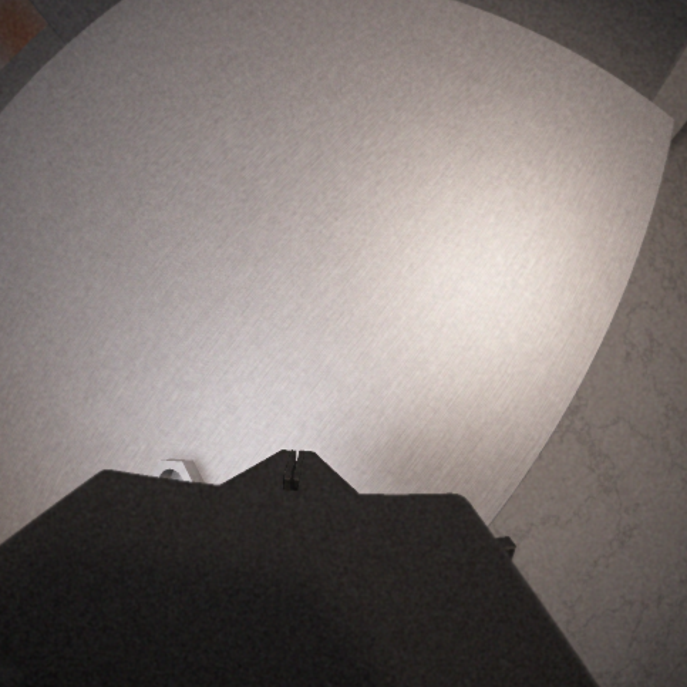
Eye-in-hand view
<question>how far is it the spot at pixel (450,566) to the spot at pixel (155,333)
[1] 279 mm
[2] 581 mm</question>
<answer>1</answer>
<question>The spot at pixel (585,94) or the spot at pixel (184,475): which one is farther away from the camera?
[1] the spot at pixel (585,94)
[2] the spot at pixel (184,475)</question>
<answer>1</answer>
<question>Compute the depth difference, the spot at pixel (340,36) minus the spot at pixel (104,424).
[1] 79 mm
[2] 28 mm
[3] 56 mm
[4] 39 mm</question>
<answer>1</answer>
<question>Straight-line distance, the spot at pixel (104,424) to the spot at pixel (340,36)?
[1] 311 mm
[2] 465 mm
[3] 208 mm</question>
<answer>2</answer>
<question>Which is further into the scene, the spot at pixel (450,566) or the spot at pixel (420,26)?
[1] the spot at pixel (450,566)
[2] the spot at pixel (420,26)</question>
<answer>2</answer>
